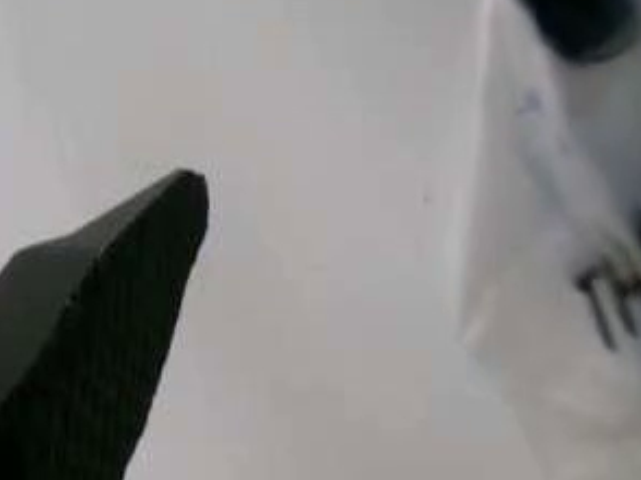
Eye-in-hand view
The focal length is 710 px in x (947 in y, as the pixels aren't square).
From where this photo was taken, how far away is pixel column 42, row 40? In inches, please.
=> 18.0 inches
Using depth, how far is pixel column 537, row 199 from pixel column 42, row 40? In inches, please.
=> 13.2 inches
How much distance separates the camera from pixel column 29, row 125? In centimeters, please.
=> 51.2 centimeters
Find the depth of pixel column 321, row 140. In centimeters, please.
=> 33.3 centimeters
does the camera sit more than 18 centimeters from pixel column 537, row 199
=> yep
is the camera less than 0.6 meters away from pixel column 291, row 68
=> yep
